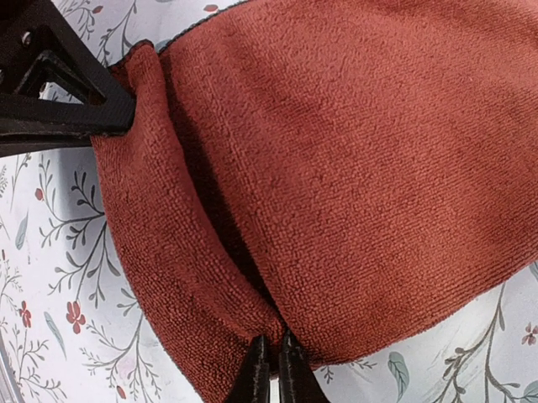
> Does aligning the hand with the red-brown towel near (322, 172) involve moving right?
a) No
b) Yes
b
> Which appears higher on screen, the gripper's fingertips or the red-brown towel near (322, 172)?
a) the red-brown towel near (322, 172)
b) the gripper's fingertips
a
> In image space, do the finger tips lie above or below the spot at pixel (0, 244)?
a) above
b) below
b
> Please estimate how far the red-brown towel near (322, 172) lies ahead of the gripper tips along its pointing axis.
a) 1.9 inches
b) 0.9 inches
b
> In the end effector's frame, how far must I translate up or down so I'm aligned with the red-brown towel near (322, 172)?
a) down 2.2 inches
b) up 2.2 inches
b
